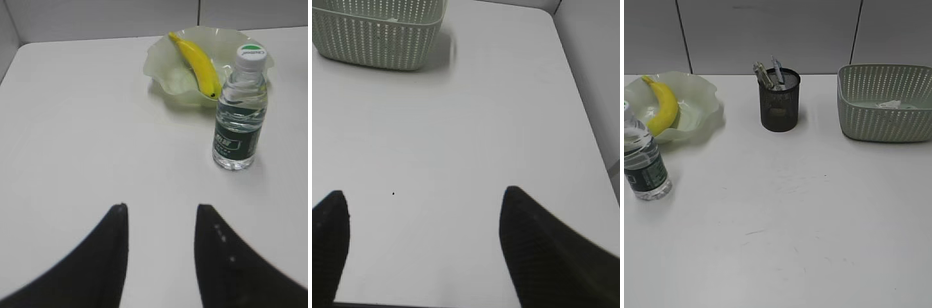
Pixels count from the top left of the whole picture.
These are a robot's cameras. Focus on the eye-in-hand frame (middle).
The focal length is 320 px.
the green basket at (375, 30) sideways correction (mm; positive means right):
-61
depth to the green basket at (375, 30) (mm):
431
